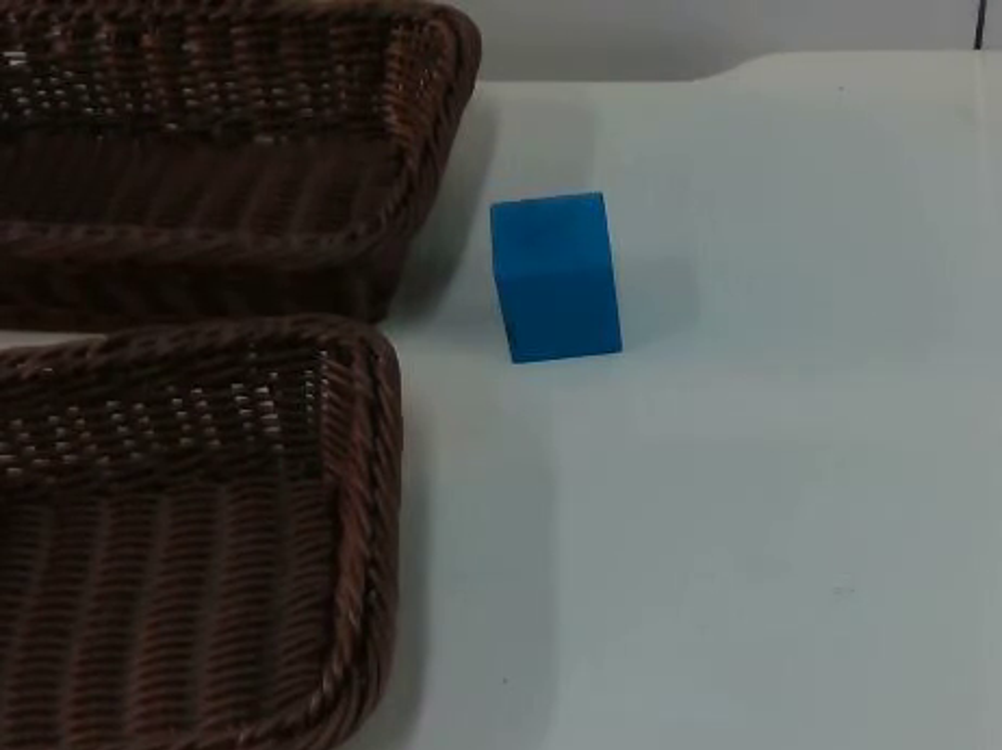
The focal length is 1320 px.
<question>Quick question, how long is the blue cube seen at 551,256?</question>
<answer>0.067 metres</answer>
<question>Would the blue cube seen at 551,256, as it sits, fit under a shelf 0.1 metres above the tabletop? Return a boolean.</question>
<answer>true</answer>
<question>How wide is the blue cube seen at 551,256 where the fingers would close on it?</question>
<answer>0.048 metres</answer>
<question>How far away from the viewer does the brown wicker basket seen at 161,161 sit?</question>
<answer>0.657 metres</answer>
